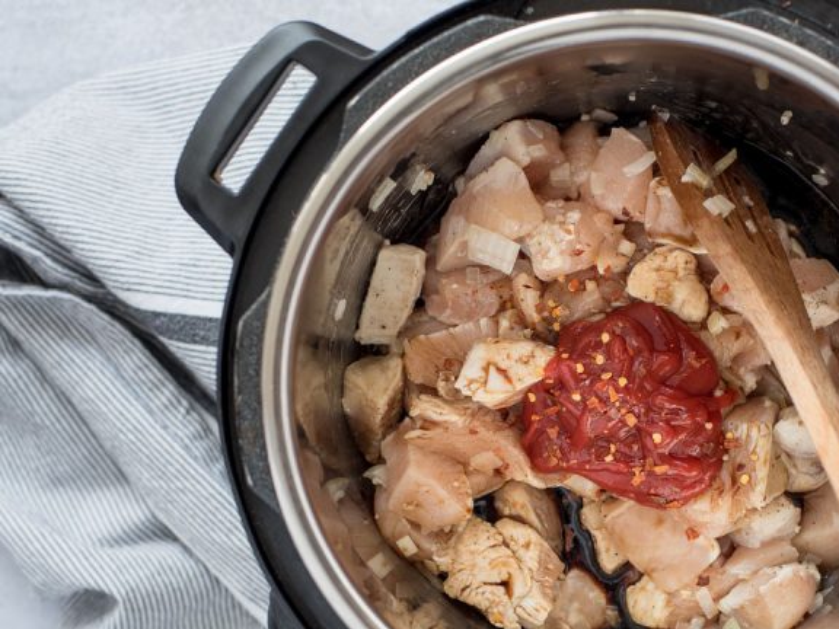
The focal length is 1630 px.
Question: how long the raw chicken piece located at (471, 440) in real life
Reply in plain English.
Answer: About 52mm, I think.

Question: The ketchup dollop: how wide? Reply in plain English.
Answer: Best guess: 66mm.

